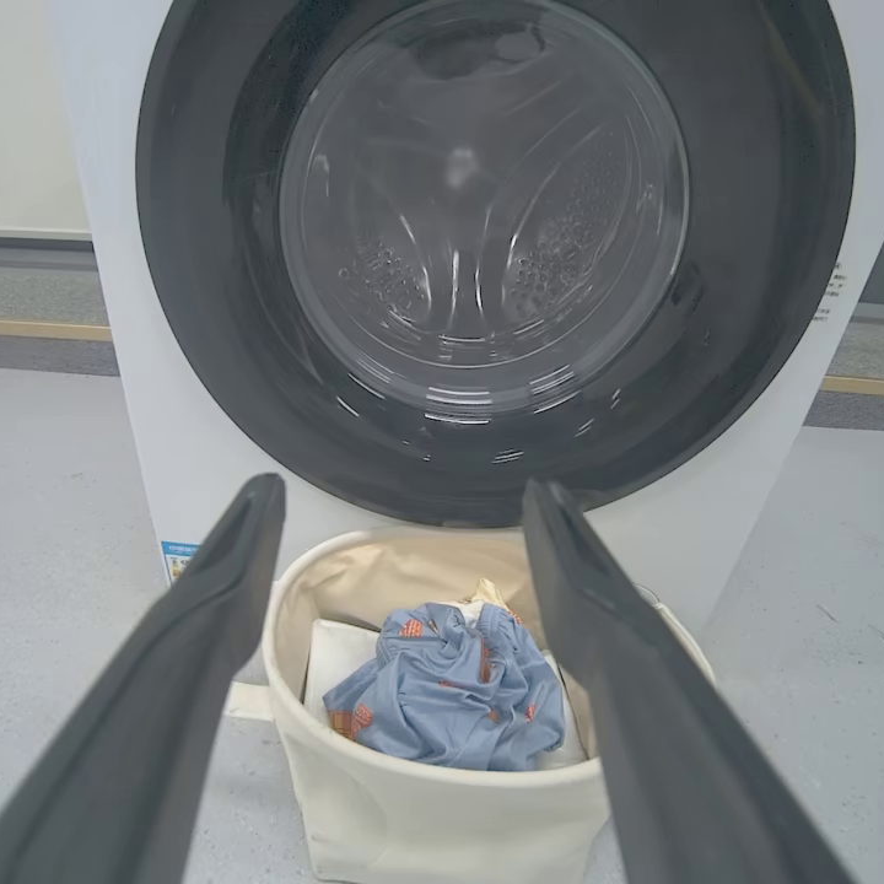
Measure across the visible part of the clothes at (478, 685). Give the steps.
Physical span ~ 17.8 cm
Edge pixels: (351, 673), (564, 693)
Apparent span = sqrt((564 - 351)**2 + (693 - 673)**2) = 214 px
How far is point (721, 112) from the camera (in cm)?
37.7
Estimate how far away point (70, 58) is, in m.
0.40
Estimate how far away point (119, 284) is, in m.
0.49
